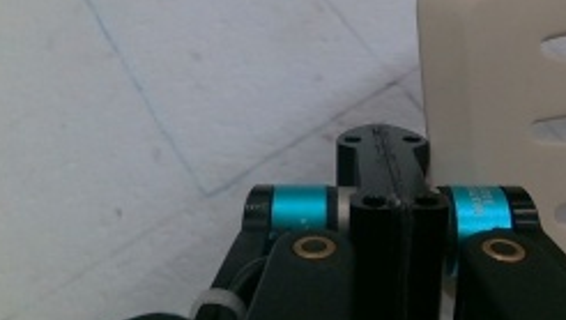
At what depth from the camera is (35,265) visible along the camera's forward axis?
0.134 m

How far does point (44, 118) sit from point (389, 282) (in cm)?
11.8

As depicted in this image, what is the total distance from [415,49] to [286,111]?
44 millimetres

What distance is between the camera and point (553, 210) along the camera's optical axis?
9.6 cm

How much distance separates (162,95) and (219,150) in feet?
0.086

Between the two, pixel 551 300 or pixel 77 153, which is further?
pixel 77 153

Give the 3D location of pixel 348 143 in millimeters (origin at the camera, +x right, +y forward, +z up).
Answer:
(13, 100, 3)

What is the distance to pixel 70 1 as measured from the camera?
16.9 cm

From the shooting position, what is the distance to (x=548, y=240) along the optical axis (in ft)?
0.247

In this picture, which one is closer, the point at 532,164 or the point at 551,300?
the point at 551,300

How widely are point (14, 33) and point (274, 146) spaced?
0.095 meters

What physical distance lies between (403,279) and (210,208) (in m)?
0.069

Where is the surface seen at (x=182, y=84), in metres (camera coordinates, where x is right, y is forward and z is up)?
(-0.029, 0.152, 0.023)

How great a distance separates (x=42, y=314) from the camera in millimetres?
129

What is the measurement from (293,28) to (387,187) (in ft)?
0.284

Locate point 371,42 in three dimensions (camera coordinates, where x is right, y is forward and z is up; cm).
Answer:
(2.8, 15.1, 3.6)

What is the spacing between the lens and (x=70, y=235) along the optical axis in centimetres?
13.6

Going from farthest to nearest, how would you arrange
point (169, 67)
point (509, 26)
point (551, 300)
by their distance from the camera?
point (169, 67) → point (509, 26) → point (551, 300)

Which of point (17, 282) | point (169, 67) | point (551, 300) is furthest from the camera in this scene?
point (169, 67)

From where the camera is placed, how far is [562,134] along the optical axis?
0.127 metres

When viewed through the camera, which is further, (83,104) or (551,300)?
(83,104)

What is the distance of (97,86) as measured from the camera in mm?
155

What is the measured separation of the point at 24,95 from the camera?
156mm
